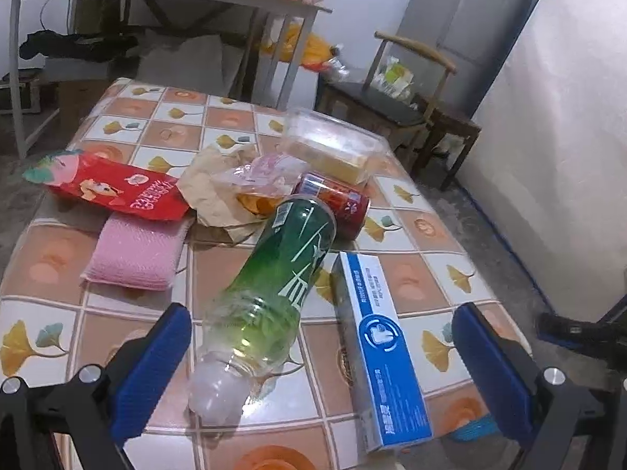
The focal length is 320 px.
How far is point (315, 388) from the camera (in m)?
0.252
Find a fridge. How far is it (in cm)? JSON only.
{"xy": [470, 1], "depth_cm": 137.2}
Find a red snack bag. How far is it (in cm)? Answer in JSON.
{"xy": [88, 177], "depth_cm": 31.0}
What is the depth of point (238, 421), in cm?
21.2
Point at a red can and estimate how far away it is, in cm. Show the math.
Location: (348, 203)
Opposite edges: (300, 177), (363, 224)
Size in the image = √((363 − 300)² + (224 − 177)²) = 79 px
Real size ≈ 9.0 cm
Depth = focal length × real size ÷ size in the image = 320 × 9.0 ÷ 79 = 36.5 cm
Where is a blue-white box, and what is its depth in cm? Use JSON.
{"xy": [389, 402], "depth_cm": 22.9}
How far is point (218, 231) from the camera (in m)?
0.345
